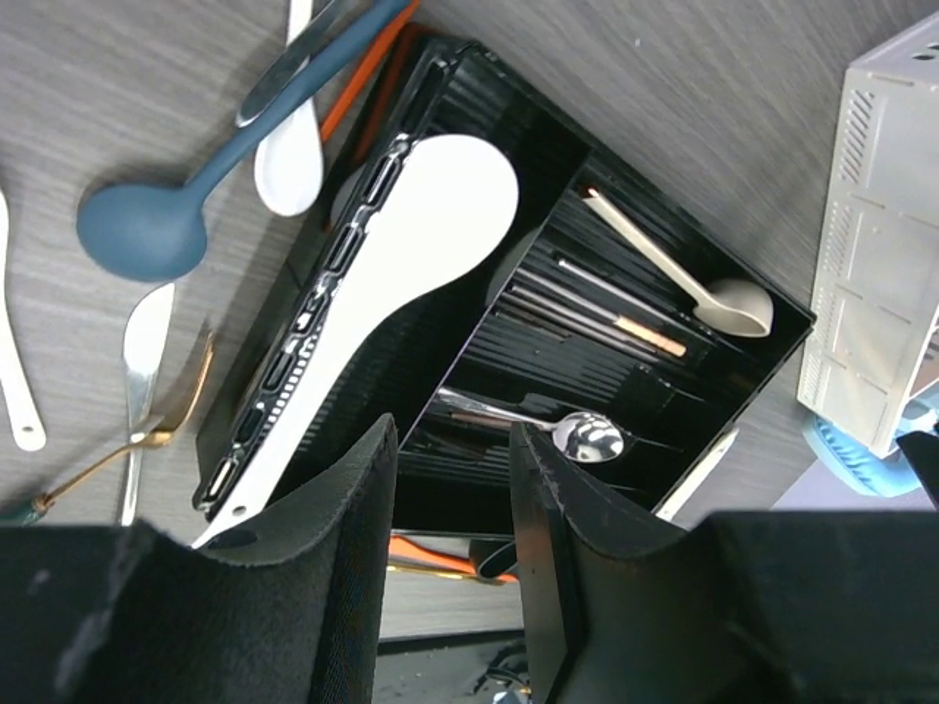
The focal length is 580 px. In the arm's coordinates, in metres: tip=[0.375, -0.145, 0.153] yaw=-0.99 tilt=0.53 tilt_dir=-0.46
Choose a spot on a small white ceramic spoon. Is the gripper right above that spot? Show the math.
Small white ceramic spoon: at (288, 160)
Going straight down, the gripper lands at: (352, 282)
Error right in the image ~ -0.009 m
Error up in the image ~ 0.036 m
Image right, in the arm's axes = (cos(yaw), sin(yaw)) = (cos(-0.99), sin(-0.99)) = (0.549, -0.836)
Image up, in the arm's axes = (-sin(yaw), cos(yaw)) = (0.836, 0.549)
Move = error right * image right + error up * image up = -0.009 * (0.549, -0.836) + 0.036 * (0.836, 0.549) = (0.025, 0.027) m
Goal = tip + move = (0.375, -0.145) + (0.025, 0.027) = (0.400, -0.118) m
Distance to move = sqrt(0.025**2 + 0.027**2) = 0.037 m
Lined up (within 0.02 m)? 0.037 >= 0.02, so no
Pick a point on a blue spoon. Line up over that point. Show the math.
Blue spoon: at (141, 231)
Going straight down, the gripper lands at: (352, 282)
Error right in the image ~ -0.064 m
Error up in the image ~ 0.019 m
Image right, in the arm's axes = (cos(yaw), sin(yaw)) = (cos(-0.99), sin(-0.99)) = (0.549, -0.836)
Image up, in the arm's axes = (-sin(yaw), cos(yaw)) = (0.836, 0.549)
Move = error right * image right + error up * image up = -0.064 * (0.549, -0.836) + 0.019 * (0.836, 0.549) = (-0.019, 0.064) m
Goal = tip + move = (0.375, -0.145) + (-0.019, 0.064) = (0.356, -0.081) m
Distance to move = sqrt((-0.019)**2 + 0.064**2) = 0.067 m
Lined up before the move (within 0.02 m)? 0.067 >= 0.02, so no
